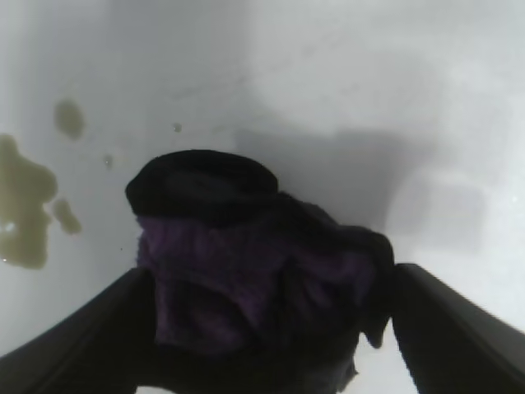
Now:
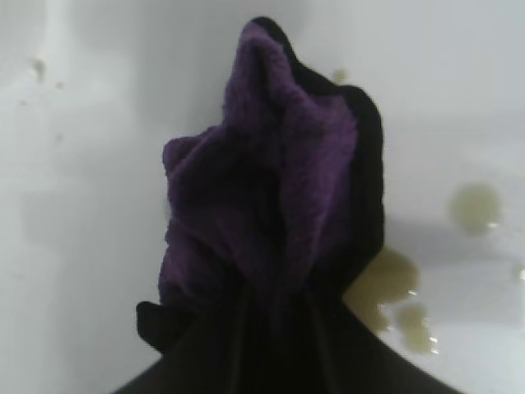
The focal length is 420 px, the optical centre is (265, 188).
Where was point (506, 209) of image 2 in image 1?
[91, 118]
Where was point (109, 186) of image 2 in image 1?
out of view
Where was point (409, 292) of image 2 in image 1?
[54, 193]
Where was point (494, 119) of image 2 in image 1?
[65, 49]
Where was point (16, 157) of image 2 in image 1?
out of view
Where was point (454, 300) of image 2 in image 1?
[81, 192]
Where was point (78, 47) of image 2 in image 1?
out of view
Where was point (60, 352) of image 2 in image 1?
out of view
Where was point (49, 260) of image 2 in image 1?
out of view
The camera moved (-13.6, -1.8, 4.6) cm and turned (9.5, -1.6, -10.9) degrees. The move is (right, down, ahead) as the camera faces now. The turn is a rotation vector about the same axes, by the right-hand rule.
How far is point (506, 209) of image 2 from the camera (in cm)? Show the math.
Match in image 1: (91, 118)
Lens distortion: small
Corrected for the turn = (91, 118) rotated by (-9.5, 1.6, 10.9) degrees = (117, 159)
Shift in x = 117 - 506 = -389 px
Pixels from centre = 117 - 265 = -148 px
Depth = (focal length * move right - pixels from centre * move ahead) / shift = (420 * (-13.6) - (-148) * 4.6) / (-389) = (-5712 - (-680.8)) / (-389) = -5031.2 / (-389) = 12.9 cm
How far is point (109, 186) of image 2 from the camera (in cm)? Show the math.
Match in image 1: out of view, so can't triangulate
Estimated depth ~ 17.5 cm
